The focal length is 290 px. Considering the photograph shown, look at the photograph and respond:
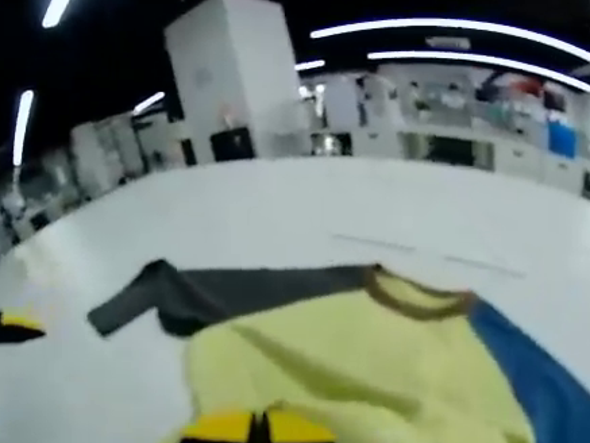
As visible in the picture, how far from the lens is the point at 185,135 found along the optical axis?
3.15 m

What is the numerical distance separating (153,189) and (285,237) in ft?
3.00

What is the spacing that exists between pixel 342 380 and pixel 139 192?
1.27 meters

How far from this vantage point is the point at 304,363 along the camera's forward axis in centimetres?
20.7

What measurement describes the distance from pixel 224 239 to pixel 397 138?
2.02 meters

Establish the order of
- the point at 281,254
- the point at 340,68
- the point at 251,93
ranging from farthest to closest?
the point at 340,68 > the point at 251,93 > the point at 281,254

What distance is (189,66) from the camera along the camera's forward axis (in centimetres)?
267.1

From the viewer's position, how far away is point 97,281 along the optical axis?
1.356 feet

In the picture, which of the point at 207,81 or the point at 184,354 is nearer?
the point at 184,354

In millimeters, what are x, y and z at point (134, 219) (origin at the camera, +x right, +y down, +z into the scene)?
(-464, -22, 738)

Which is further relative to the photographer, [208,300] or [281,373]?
[208,300]

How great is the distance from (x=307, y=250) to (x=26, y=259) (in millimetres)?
993

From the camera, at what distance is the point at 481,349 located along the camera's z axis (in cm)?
19.5

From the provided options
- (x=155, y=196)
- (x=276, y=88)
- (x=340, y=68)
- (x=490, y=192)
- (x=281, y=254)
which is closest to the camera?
(x=281, y=254)

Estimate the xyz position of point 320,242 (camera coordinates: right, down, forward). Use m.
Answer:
(0.039, 0.031, 0.428)

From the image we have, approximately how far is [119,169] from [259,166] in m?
5.51

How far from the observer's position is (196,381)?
0.20 meters

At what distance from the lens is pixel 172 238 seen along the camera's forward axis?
0.54 metres

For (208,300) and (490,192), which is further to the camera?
(490,192)

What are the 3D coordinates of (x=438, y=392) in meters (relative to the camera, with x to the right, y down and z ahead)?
(0.114, 0.119, 0.167)

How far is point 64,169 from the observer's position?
4.28 meters

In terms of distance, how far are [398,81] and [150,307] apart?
692.3cm

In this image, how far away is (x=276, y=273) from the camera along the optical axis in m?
0.36
